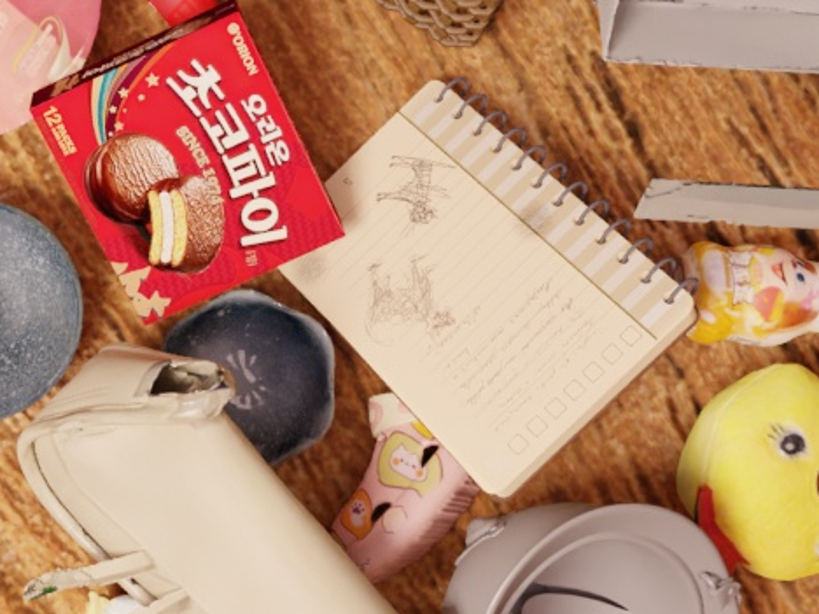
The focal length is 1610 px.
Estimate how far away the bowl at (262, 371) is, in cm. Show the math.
Opposite edges: (206, 302), (325, 434)
Physical size ≈ 10.9 cm
Apparent size = √((325 - 206)² + (434 - 302)²) = 178 px
Distance from the camera = focal length × physical size / apparent size = 1610 × 10.9 / 178 = 98.6 cm
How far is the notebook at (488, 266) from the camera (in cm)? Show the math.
Opposite edges: (351, 156), (603, 408)
Physical size ≈ 21.0 cm
Apparent size = √((603 - 351)² + (408 - 156)²) = 356 px
Distance from the camera = focal length × physical size / apparent size = 1610 × 21.0 / 356 = 95.0 cm
